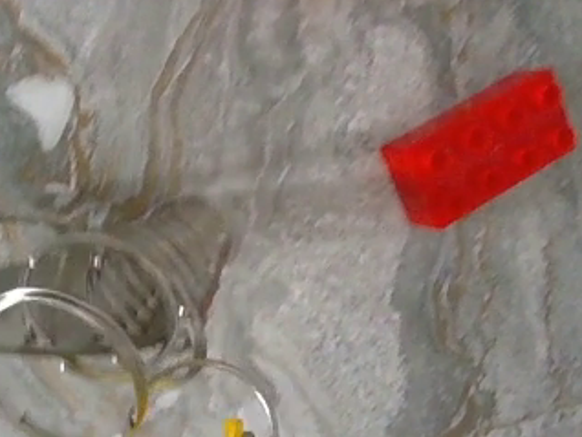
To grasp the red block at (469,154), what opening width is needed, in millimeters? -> 34
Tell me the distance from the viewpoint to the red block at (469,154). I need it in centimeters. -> 23.9
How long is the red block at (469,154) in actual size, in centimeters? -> 6.4
